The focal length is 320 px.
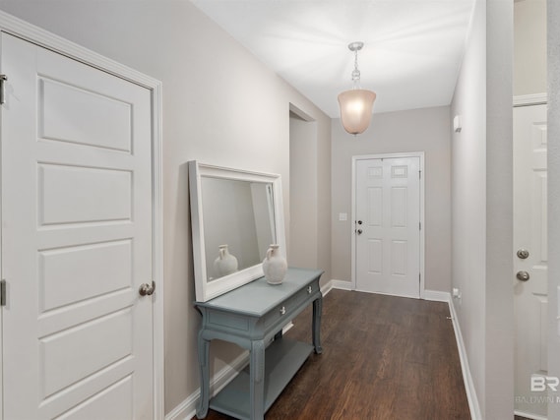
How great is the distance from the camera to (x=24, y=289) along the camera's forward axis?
1221 millimetres

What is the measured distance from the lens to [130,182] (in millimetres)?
1652

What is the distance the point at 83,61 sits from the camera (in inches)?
55.7

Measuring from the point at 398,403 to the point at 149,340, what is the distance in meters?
1.66

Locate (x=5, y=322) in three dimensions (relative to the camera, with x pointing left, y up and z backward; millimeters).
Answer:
(994, -406, -1165)

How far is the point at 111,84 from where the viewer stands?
1.55 metres

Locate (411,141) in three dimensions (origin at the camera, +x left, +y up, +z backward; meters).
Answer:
(-1.83, 0.95, -4.43)

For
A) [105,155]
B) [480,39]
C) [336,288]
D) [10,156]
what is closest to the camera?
[10,156]

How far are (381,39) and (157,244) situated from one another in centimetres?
223

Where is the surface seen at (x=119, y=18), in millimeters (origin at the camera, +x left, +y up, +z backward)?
(799, 955, -1600)

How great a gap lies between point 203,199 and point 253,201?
63cm

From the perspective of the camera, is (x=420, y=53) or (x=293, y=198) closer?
(x=420, y=53)

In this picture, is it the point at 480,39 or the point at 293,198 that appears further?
the point at 293,198

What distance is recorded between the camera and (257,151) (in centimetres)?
284

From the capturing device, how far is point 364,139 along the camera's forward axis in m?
4.70

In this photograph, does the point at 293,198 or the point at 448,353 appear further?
the point at 293,198

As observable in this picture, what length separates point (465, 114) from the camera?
258 centimetres

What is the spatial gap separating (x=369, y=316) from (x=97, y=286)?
3084 millimetres

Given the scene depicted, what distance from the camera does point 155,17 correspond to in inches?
71.0

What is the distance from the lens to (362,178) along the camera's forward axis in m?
4.72

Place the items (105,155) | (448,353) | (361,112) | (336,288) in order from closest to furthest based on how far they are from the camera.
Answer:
1. (105,155)
2. (361,112)
3. (448,353)
4. (336,288)

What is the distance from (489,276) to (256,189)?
174 cm

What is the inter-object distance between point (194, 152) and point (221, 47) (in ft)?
2.87
